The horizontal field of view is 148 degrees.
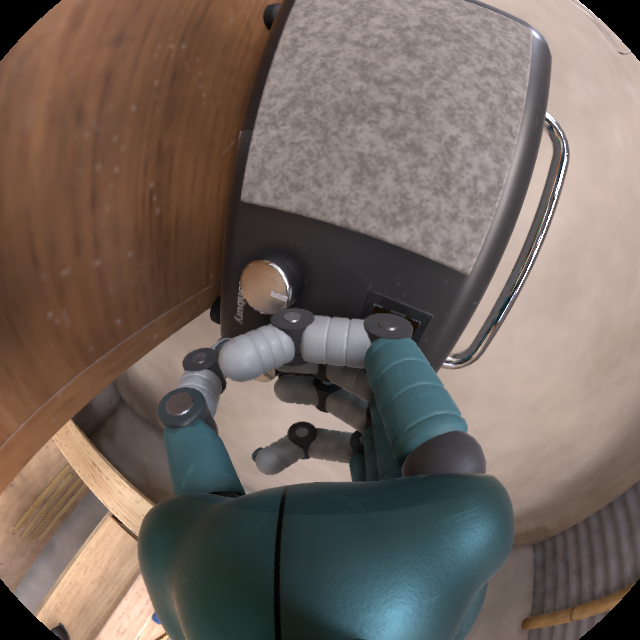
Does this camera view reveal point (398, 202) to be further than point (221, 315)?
No

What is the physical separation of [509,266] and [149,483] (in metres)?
1.23

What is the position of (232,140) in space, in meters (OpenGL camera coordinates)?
(-0.050, 0.103, -0.110)

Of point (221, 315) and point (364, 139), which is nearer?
point (364, 139)

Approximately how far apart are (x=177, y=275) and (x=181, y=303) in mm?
20

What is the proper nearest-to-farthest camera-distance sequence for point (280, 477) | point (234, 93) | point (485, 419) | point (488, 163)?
1. point (488, 163)
2. point (234, 93)
3. point (485, 419)
4. point (280, 477)

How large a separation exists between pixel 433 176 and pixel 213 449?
12.8cm

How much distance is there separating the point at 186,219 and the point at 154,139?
0.158 ft

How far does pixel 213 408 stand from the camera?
0.10 m

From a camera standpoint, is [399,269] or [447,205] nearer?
[447,205]

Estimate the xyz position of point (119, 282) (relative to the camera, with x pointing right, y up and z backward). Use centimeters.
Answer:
(-8.8, 1.6, -8.3)

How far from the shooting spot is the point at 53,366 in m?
0.06

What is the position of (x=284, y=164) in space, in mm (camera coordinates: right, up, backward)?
(-15, 66, -90)

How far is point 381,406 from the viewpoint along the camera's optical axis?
6.1cm

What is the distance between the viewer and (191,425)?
0.08 meters

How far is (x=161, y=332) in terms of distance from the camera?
0.401 feet

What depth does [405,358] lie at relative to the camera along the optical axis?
0.213ft

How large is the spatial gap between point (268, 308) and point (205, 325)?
0.35m

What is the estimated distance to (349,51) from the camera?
0.06m

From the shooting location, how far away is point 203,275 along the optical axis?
5.66 inches

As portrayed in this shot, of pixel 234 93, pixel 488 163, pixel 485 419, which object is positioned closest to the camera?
pixel 488 163

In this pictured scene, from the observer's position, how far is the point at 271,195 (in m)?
0.10

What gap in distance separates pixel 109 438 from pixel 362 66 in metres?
1.34
